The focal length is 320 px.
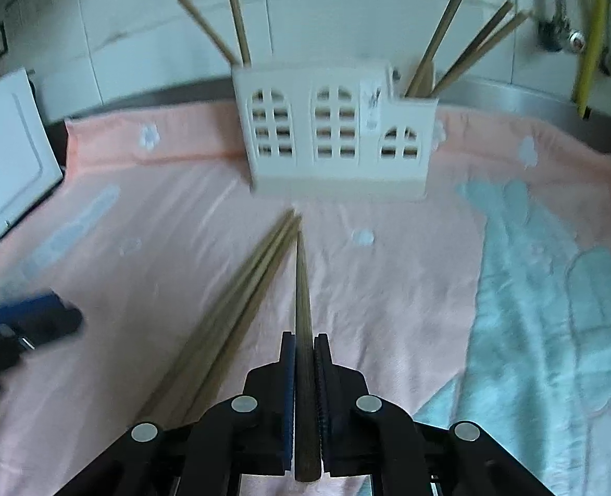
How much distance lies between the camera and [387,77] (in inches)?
9.55

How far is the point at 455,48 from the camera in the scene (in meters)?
0.325

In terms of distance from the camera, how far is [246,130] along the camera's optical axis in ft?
0.993

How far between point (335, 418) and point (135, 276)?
24.9 cm

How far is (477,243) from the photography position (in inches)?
10.31

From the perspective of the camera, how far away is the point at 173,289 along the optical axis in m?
0.245

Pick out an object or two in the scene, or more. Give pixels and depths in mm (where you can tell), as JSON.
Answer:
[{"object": "yellow hose", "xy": [596, 13]}, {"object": "white utensil holder", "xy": [338, 143], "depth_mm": 292}, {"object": "wooden chopstick", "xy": [302, 294]}, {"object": "pink towel", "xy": [406, 273], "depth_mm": 240}]

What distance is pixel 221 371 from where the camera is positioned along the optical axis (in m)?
0.185

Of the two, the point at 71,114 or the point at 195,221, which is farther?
the point at 71,114

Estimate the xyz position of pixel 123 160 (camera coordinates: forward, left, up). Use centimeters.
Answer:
(46.6, 30.6, 15.1)

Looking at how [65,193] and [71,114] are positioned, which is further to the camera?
[71,114]

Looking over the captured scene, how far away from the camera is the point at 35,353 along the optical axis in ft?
0.634

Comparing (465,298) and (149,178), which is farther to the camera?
(149,178)

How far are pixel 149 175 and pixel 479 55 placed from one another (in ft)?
1.433

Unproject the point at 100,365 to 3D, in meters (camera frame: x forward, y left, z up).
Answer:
(0.189, 0.150, -0.085)

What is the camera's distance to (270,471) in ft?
0.200

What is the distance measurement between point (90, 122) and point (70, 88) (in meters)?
0.139

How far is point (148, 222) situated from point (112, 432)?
0.233 m
